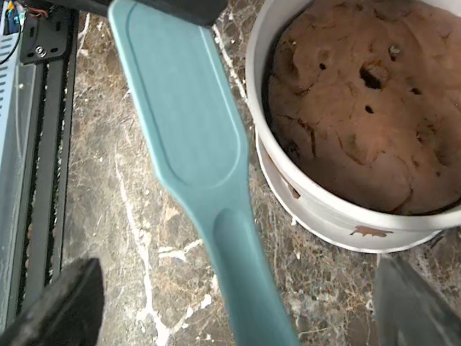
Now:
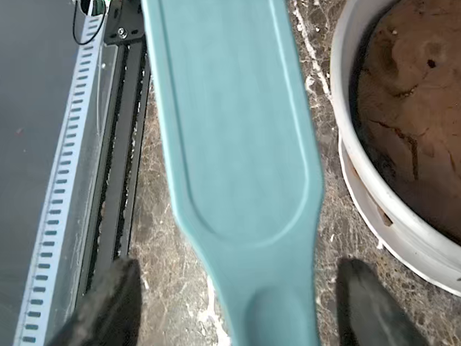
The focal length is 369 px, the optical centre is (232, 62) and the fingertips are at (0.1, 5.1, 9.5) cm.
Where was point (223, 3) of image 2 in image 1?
[171, 38]
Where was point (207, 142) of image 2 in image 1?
[176, 131]
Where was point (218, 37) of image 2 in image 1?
[171, 61]
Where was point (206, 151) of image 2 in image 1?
[173, 134]
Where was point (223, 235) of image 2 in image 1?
[191, 184]
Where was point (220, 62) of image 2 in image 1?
[175, 77]
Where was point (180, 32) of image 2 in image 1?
[146, 58]
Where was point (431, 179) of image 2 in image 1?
[326, 156]
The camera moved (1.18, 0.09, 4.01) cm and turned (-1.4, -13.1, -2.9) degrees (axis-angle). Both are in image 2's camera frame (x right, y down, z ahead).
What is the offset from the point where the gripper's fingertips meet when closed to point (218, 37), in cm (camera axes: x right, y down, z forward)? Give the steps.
Match in image 1: (171, 61)
Lens distortion: small
With the camera's turn undone = (171, 61) rotated by (1.4, 13.1, 2.9) degrees = (256, 51)
Parallax in x = 256 - 218 = 38 px
Pixels from centre = 256 - 232 = 24 px
Depth = (focal length * move right - pixels from centre * move ahead) / parallax = (369 * 1.18 - 24 * 4.01) / 38 = (435.42 - 96.24) / 38 = 339.18 / 38 = 8.9 cm
Right of the camera = (x - centre x) * depth / focal length = (218 - 232) * 8.9 / 369 = -0.3 cm
Down from the camera = (y - centre y) * depth / focal length = (37 - 62) * 8.9 / 369 = -0.6 cm
From the fingertips = (right, down, depth) - fingertips = (-0.3, -0.6, 8.9) - (0.1, 5.1, 9.5) = (-0.4, -5.7, -0.6) cm
Between the fingers? no
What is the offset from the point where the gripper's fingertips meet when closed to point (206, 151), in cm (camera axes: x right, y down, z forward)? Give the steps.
Match in image 1: (173, 134)
Lens distortion: small
With the camera's turn undone = (173, 134) rotated by (1.4, 13.1, 2.9) degrees = (255, 123)
Parallax in x = 255 - 206 = 49 px
Pixels from centre = 255 - 232 = 23 px
Depth = (focal length * move right - pixels from centre * move ahead) / parallax = (369 * 1.18 - 23 * 4.01) / 49 = (435.42 - 92.23) / 49 = 343.19 / 49 = 7.0 cm
Right of the camera = (x - centre x) * depth / focal length = (206 - 232) * 7.0 / 369 = -0.5 cm
Down from the camera = (y - centre y) * depth / focal length = (151 - 62) * 7.0 / 369 = 1.7 cm
From the fingertips = (right, down, depth) - fingertips = (-0.5, 1.7, 7.0) - (0.1, 5.1, 9.5) = (-0.6, -3.4, -2.5) cm
Between the fingers? no
